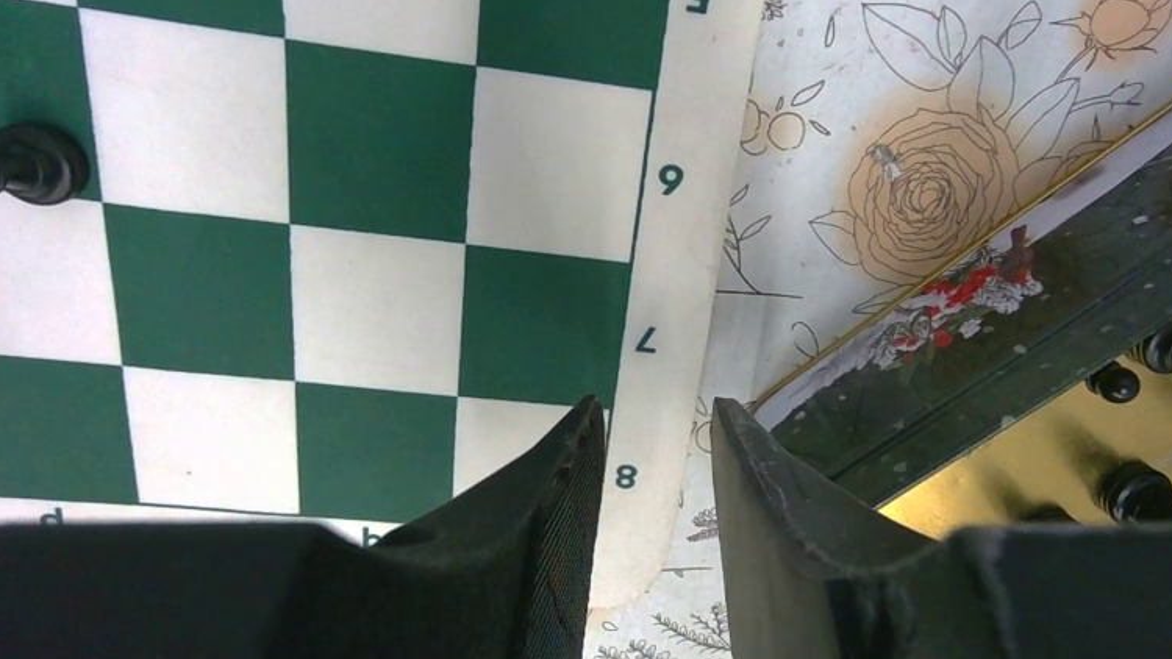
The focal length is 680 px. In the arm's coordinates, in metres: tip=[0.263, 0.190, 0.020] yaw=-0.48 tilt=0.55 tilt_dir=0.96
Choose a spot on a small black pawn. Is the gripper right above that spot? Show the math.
Small black pawn: at (41, 166)
Spot straight below the gripper: (654, 384)
Offset right in the image: about -0.118 m
Offset up in the image: about 0.056 m
Image right, in the arm's axes = (cos(yaw), sin(yaw)) = (cos(-0.48), sin(-0.48)) = (0.887, -0.462)
Image up, in the arm's axes = (-sin(yaw), cos(yaw)) = (0.462, 0.887)
Move = offset right * image right + offset up * image up = -0.118 * (0.887, -0.462) + 0.056 * (0.462, 0.887) = (-0.079, 0.104) m
Target = tip + move = (0.263, 0.190) + (-0.079, 0.104) = (0.184, 0.294) m
Length of the move = sqrt((-0.079)^2 + 0.104^2) = 0.131 m
Lined up (within 0.02 m)? 0.131 >= 0.02, so no
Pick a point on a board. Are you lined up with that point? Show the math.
Board: at (382, 250)
Spot straight below the gripper: (654, 384)
Offset right in the image: about -0.059 m
Offset up in the image: about 0.036 m
Image right, in the arm's axes = (cos(yaw), sin(yaw)) = (cos(-0.48), sin(-0.48)) = (0.887, -0.462)
Image up, in the arm's axes = (-sin(yaw), cos(yaw)) = (0.462, 0.887)
Move = offset right * image right + offset up * image up = -0.059 * (0.887, -0.462) + 0.036 * (0.462, 0.887) = (-0.036, 0.059) m
Target = tip + move = (0.263, 0.190) + (-0.036, 0.059) = (0.227, 0.249) m
Length of the move = sqrt((-0.036)^2 + 0.059^2) = 0.069 m
Lined up (within 0.02 m)? 0.069 >= 0.02, so no
